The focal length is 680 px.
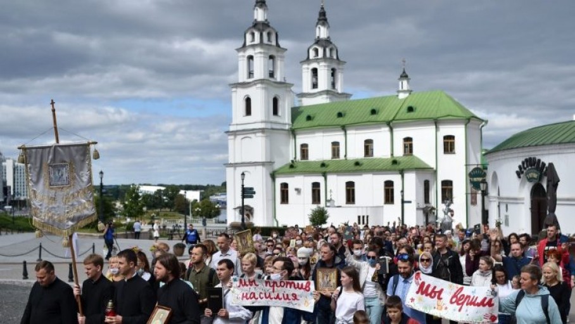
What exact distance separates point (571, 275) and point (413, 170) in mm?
49616

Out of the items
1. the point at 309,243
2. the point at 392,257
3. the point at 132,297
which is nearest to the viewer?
the point at 132,297

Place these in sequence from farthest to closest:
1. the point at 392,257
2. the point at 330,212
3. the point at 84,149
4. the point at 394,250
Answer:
the point at 330,212, the point at 394,250, the point at 392,257, the point at 84,149

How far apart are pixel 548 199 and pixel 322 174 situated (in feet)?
124

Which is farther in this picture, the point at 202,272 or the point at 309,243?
the point at 309,243

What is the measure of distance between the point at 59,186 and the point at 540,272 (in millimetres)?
6337

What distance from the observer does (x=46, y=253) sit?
112 ft

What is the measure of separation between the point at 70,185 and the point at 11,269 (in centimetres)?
1890

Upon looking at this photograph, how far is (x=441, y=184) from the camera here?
61.8 meters

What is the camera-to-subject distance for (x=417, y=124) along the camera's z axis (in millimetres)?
64562

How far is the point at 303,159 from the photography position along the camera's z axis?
71625mm

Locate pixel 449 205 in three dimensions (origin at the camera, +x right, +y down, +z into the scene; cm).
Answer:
(1371, 369, 5762)

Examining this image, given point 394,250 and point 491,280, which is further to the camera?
point 394,250

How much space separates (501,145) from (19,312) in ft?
121

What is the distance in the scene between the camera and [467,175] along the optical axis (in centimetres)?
6078

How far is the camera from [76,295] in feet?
26.8

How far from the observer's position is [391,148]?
66.1 m

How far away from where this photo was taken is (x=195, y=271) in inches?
371

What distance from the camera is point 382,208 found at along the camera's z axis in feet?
204

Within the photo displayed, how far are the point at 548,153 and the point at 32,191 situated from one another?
32.3 m

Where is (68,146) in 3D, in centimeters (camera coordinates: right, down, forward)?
(-299, -22, 934)

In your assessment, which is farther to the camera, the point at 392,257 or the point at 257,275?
the point at 392,257

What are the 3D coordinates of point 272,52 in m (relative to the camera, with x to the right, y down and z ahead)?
(-1.54, -11.31, 70.50)
